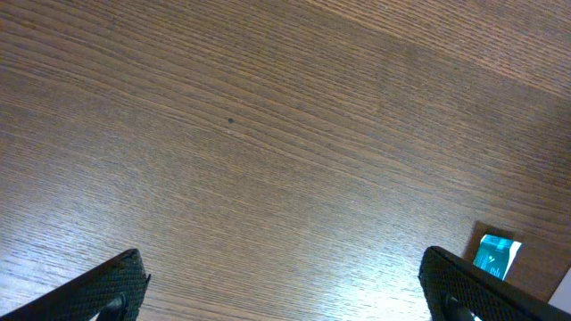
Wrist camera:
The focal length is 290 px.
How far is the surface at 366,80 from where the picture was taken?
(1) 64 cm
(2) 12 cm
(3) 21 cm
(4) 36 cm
3
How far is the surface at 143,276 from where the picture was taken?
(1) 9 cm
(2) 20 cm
1
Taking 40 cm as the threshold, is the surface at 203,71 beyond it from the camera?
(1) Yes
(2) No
2
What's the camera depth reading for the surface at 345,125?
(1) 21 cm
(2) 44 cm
1
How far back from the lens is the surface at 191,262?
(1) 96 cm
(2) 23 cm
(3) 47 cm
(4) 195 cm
2
